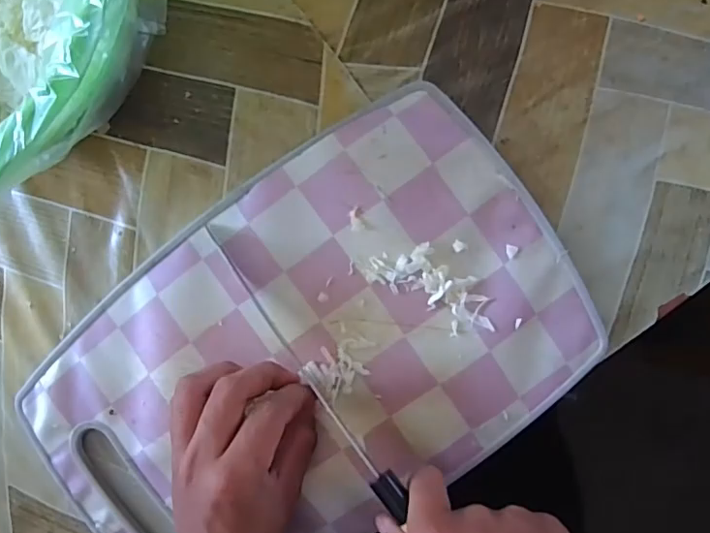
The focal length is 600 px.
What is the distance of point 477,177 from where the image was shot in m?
0.35

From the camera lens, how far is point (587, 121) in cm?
35.7

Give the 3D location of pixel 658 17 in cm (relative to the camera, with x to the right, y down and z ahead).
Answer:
(21.3, -17.8, 35.2)

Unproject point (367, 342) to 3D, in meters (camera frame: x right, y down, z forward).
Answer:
(0.008, 0.045, 0.353)

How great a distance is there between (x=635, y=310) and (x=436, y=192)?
0.500 feet

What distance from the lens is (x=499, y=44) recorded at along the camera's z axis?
358 mm

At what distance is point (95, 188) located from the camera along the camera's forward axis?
368 mm

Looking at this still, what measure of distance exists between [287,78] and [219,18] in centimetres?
6.5

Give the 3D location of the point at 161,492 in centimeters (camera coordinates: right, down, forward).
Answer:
(-12.8, 14.9, 36.0)

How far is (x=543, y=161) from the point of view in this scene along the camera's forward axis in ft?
1.18

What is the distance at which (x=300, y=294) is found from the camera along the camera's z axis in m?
0.35

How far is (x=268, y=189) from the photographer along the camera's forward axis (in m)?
0.35

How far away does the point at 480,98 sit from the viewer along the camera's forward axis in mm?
360

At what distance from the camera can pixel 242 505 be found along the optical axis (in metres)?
0.28
